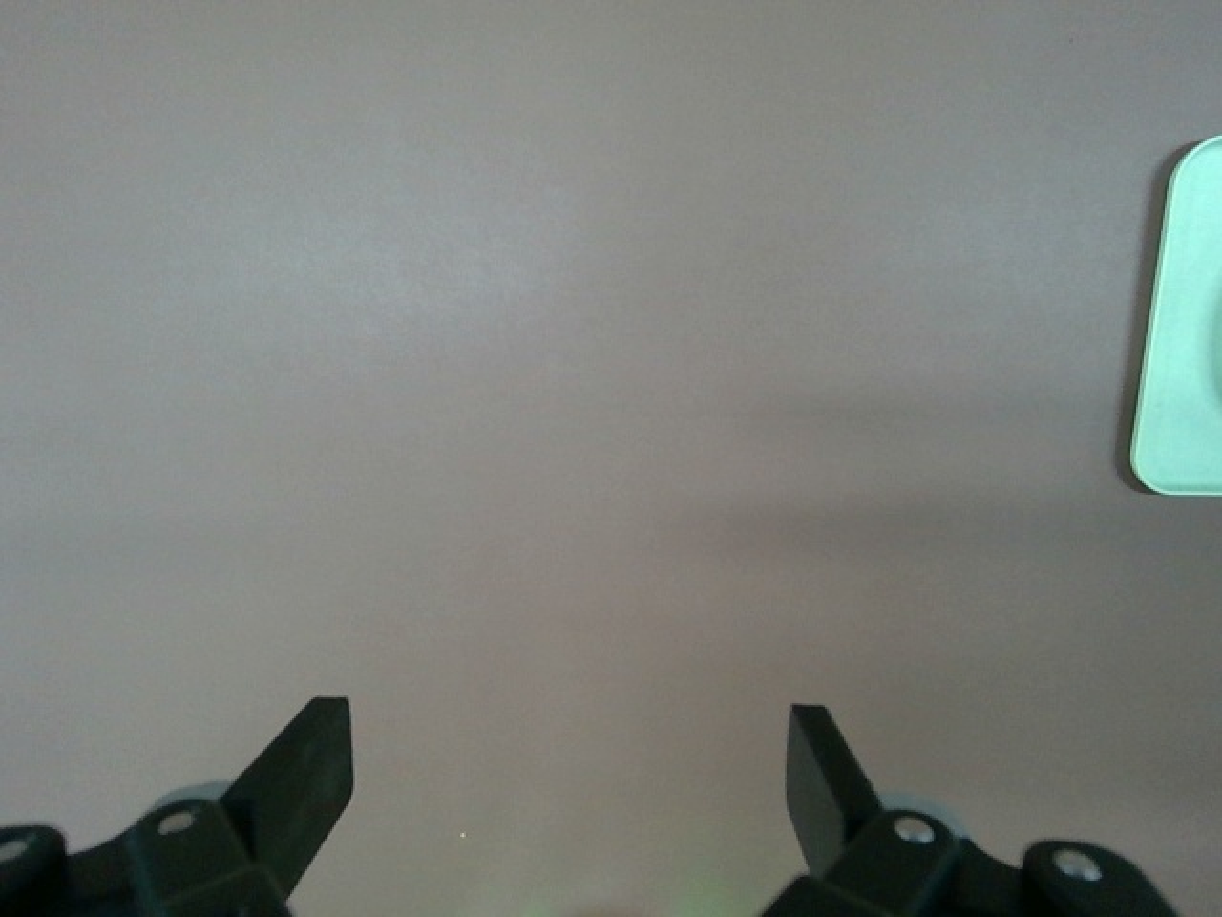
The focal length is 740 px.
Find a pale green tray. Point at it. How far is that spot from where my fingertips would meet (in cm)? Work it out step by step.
Where the fingertips would meet: pixel (570, 746), depth ≈ 16.4 cm
Pale green tray: pixel (1177, 428), depth ≈ 57.6 cm
Ahead = object depth - fingertip depth = 57.6 - 16.4 = 41.2 cm
Right of the fingertips ≈ 45.0 cm
Down from the fingertips ≈ -9.2 cm
Straight-line distance = sqrt(ahead^2 + right^2 + down^2) = sqrt(41.2^2 + 45.0^2 + (-9.2)^2) = 61.7 cm
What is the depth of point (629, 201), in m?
0.560
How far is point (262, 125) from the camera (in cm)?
55.7
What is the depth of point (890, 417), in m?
0.583
